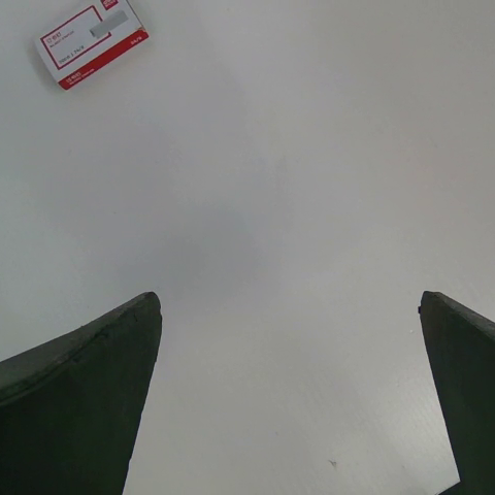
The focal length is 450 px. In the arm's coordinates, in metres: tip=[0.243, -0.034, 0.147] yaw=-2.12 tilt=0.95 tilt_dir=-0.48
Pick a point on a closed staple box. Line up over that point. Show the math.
Closed staple box: pixel (91, 42)
Spot straight below the gripper: (311, 290)
Offset right in the image ≈ -0.145 m
Offset up in the image ≈ 0.164 m
Image right, in the arm's axes = (cos(yaw), sin(yaw)) = (cos(-2.12), sin(-2.12)) = (-0.522, -0.853)
Image up, in the arm's axes = (-sin(yaw), cos(yaw)) = (0.853, -0.522)
Move = offset right × image right + offset up × image up = -0.145 × (-0.522, -0.853) + 0.164 × (0.853, -0.522) = (0.216, 0.038) m
Target = tip + move = (0.243, -0.034) + (0.216, 0.038) = (0.459, 0.004) m
Distance to move = √(0.216² + 0.038²) = 0.219 m
Lined up to begin with (within 0.02 m)? 0.219 ≥ 0.02, so no
